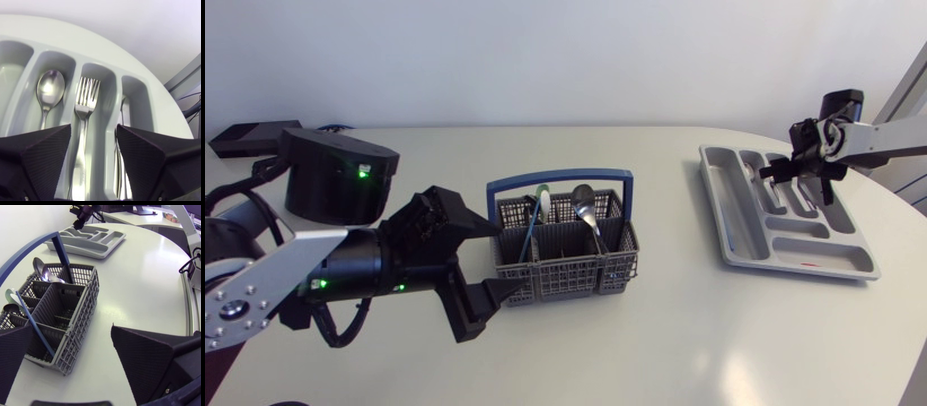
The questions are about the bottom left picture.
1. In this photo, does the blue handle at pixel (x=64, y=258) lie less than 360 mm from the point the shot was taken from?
yes
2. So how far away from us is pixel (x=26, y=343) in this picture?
about 82 mm
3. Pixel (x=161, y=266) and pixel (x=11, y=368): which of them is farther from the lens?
pixel (x=161, y=266)
